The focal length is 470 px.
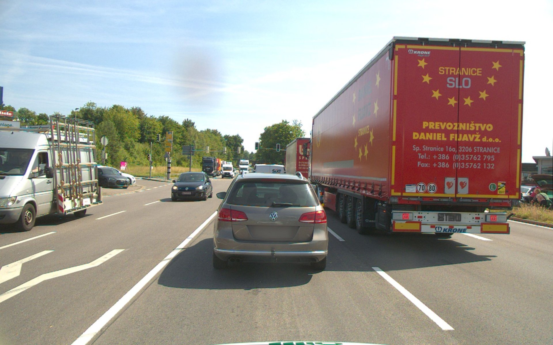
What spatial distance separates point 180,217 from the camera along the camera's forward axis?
15.2 metres

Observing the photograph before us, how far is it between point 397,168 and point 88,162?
35.1 feet

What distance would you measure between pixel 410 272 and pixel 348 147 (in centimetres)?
634

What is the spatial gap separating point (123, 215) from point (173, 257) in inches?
342

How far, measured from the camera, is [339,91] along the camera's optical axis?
15.0 metres

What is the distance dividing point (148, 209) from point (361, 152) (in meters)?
10.4

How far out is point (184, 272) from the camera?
22.9 feet

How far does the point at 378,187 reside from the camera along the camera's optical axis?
9.79m

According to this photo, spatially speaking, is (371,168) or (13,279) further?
(371,168)

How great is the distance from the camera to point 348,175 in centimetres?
1316

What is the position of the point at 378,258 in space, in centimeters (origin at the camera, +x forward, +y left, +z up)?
(837, -174, -153)

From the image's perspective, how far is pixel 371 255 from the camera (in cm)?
873

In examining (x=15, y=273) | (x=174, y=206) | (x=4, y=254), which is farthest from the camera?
(x=174, y=206)

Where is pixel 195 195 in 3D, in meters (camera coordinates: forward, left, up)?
(23.91, 4.42, -1.27)

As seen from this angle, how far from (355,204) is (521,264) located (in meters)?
4.86

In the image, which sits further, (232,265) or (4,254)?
(4,254)

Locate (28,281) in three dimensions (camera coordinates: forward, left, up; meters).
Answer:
(6.54, 3.54, -1.50)

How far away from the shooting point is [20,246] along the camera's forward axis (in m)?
9.42

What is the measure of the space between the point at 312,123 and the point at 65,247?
47.3ft

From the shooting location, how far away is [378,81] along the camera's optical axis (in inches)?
393

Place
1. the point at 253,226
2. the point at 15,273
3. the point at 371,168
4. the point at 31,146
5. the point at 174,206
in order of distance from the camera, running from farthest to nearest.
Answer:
the point at 174,206, the point at 31,146, the point at 371,168, the point at 15,273, the point at 253,226

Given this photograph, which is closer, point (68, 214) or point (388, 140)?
point (388, 140)

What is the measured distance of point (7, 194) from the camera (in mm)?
11436
